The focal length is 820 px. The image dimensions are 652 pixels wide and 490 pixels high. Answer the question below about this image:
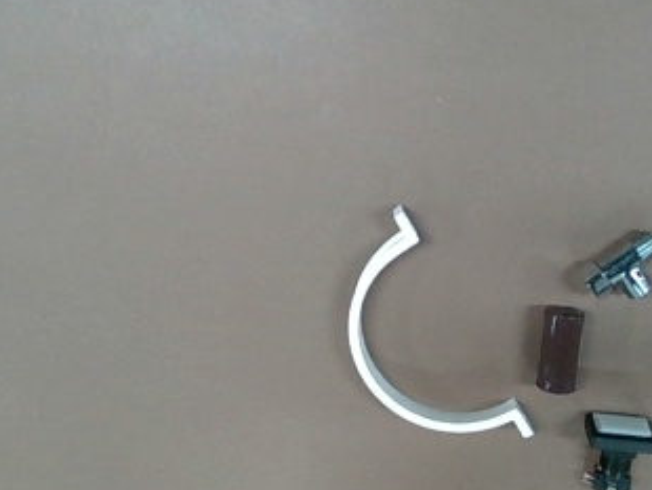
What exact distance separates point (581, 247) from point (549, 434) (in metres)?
0.152

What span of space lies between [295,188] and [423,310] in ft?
0.447

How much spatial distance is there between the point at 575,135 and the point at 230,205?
0.264 metres

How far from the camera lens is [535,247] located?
1.996ft

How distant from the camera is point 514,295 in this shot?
61.8cm

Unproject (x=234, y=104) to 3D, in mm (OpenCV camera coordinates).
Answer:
(-68, -106, 617)

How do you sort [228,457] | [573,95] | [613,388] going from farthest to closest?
[228,457], [613,388], [573,95]

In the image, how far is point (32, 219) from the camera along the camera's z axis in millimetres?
655

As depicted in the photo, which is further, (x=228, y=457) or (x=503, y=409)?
(x=228, y=457)

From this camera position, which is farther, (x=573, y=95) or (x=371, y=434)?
(x=371, y=434)

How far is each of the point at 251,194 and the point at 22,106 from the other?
0.191 metres

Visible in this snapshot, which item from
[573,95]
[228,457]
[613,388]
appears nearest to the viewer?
[573,95]

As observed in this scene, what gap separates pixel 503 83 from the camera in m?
0.588

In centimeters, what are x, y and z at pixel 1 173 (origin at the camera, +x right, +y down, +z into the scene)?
(-25.6, -5.6, 65.1)

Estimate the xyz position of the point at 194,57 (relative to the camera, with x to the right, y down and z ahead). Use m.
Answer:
(-0.098, -0.140, 0.614)

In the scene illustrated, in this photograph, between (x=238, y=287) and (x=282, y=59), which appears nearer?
(x=282, y=59)

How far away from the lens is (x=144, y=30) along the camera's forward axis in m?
0.614

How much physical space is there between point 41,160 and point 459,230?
1.080ft

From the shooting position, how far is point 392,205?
24.27 inches

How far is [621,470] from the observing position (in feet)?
2.019

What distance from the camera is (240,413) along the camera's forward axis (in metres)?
0.666

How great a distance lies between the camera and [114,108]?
0.629m

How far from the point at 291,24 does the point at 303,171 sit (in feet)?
0.355
